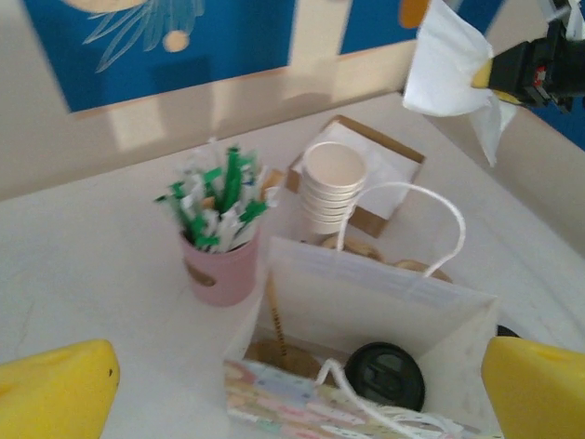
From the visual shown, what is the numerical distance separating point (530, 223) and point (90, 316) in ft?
2.711

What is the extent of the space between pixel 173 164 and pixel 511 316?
67.4 cm

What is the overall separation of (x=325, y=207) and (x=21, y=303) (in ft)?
1.505

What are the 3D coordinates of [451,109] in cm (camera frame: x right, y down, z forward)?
(19.4, -13.4, 44.2)

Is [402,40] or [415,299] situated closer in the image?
[415,299]

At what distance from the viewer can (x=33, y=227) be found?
0.599 meters

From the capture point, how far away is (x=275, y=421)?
413 mm

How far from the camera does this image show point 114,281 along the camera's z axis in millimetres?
562

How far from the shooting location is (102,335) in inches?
20.17

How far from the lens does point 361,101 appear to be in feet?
3.032

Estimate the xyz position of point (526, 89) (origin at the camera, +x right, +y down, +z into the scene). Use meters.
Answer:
(0.250, -0.138, 0.385)

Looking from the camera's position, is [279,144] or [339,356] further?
[279,144]

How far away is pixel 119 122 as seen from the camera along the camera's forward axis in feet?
2.124

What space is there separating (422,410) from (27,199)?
0.690 m

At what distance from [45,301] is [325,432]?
43.5cm

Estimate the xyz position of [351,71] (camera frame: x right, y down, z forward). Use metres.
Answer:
(0.139, -0.351, 0.863)

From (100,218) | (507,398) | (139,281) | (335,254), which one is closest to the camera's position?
(507,398)

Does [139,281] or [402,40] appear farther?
[402,40]

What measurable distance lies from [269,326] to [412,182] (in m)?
0.418

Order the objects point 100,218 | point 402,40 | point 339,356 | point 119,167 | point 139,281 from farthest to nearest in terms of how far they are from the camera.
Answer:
point 402,40 > point 119,167 > point 100,218 > point 139,281 > point 339,356

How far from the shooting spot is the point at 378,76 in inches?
36.68

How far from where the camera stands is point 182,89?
0.666 meters

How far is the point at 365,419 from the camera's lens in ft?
0.957
